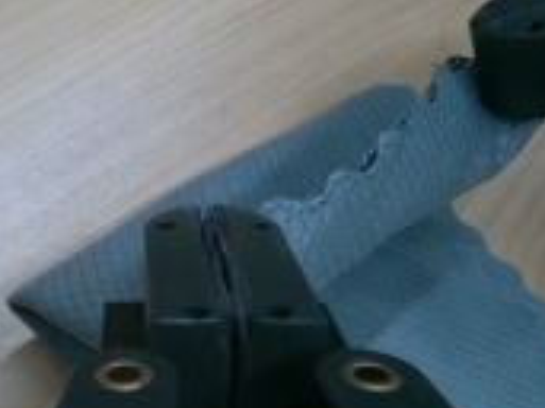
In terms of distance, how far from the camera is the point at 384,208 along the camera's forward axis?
0.14 m

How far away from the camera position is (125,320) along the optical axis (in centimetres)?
8.8

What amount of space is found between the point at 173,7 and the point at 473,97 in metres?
0.10

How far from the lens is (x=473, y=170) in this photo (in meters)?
0.16

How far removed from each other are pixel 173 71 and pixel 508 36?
88mm

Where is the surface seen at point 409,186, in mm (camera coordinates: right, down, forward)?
(26, -3, 143)

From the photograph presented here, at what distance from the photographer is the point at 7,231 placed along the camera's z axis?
156 mm

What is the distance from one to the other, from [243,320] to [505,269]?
0.14 meters

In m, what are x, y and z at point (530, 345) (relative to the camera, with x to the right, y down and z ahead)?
(0.065, 0.037, 0.192)

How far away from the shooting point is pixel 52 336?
5.28 inches

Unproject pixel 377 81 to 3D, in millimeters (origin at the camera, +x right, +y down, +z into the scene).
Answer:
(31, -38, 226)

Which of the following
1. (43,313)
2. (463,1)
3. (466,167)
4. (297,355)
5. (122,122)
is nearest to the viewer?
(297,355)

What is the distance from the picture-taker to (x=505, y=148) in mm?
166

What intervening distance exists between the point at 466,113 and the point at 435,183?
1.6cm

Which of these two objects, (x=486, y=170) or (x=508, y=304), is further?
(x=508, y=304)

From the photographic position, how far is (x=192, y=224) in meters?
0.10

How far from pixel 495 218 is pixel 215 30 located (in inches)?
3.90

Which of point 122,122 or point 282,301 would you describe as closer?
point 282,301

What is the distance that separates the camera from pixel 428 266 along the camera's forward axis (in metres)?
0.19

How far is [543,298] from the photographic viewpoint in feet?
0.69

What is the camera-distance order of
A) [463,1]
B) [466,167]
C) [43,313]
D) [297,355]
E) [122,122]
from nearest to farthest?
[297,355], [43,313], [466,167], [122,122], [463,1]
